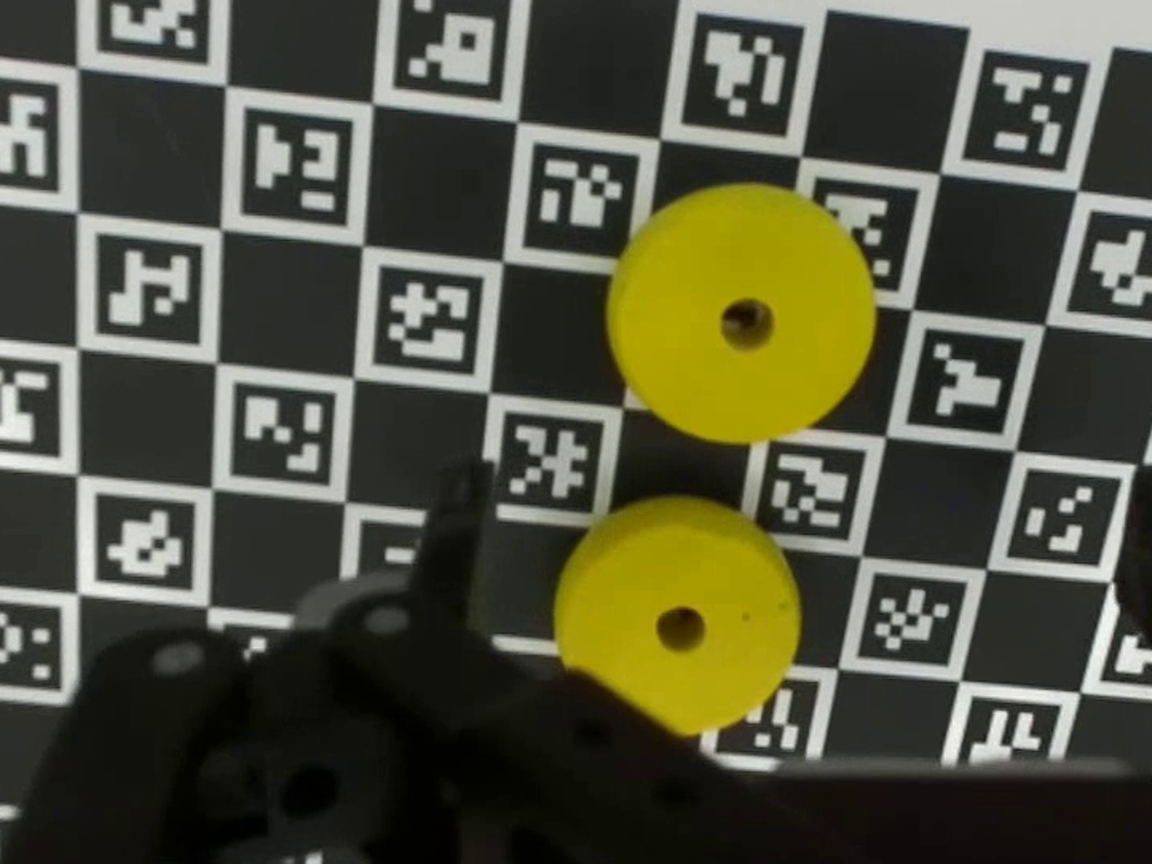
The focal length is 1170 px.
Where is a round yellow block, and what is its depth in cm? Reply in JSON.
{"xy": [677, 601], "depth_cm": 17.1}
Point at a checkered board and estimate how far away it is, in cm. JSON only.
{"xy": [131, 149], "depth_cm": 16.2}
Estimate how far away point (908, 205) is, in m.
0.17
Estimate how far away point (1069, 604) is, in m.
0.18
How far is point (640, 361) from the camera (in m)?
0.16
